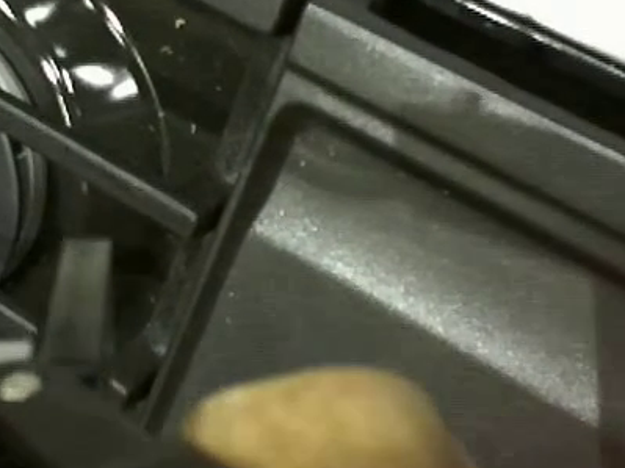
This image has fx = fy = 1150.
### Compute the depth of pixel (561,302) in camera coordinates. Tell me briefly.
Roughly 27.9 centimeters from the viewpoint.

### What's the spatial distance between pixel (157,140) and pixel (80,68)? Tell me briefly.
3.1 centimeters

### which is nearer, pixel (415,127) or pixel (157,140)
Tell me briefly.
Pixel (415,127).

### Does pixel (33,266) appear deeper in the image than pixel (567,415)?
yes

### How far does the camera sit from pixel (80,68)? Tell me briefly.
Roughly 31.9 centimeters.

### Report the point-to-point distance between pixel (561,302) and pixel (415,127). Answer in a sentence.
I get 5.4 centimeters.

